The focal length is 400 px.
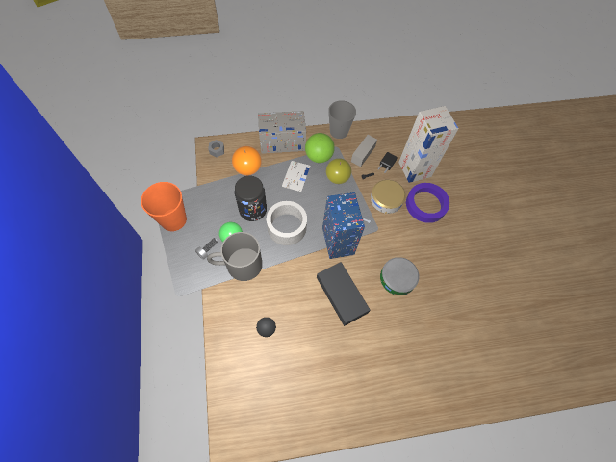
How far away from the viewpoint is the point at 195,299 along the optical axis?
1.534 m

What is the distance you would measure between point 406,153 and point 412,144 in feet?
0.148

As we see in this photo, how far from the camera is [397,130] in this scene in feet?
3.764

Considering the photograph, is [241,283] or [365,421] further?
[241,283]

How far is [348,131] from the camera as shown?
44.05 inches

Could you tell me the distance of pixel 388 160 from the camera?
107.6 centimetres

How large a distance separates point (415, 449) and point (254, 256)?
0.909 metres

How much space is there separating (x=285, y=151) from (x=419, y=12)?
1.735m

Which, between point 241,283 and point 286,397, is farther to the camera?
point 241,283

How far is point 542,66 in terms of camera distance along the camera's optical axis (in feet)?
7.049

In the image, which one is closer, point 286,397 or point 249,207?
point 286,397

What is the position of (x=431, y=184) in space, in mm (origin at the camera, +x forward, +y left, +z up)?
(1043, -321, 121)

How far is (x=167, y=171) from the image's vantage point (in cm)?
177.9

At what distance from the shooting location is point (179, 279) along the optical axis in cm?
93.1

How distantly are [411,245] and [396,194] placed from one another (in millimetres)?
134

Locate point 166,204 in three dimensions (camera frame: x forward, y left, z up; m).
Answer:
(0.985, 0.347, 0.065)

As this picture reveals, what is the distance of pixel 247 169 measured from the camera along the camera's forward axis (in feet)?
3.328

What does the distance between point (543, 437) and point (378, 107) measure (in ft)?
4.983

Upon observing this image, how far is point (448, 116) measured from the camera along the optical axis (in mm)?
916

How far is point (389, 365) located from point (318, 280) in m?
0.242

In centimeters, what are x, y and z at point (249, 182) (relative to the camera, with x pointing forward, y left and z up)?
(92.4, 13.4, 11.2)
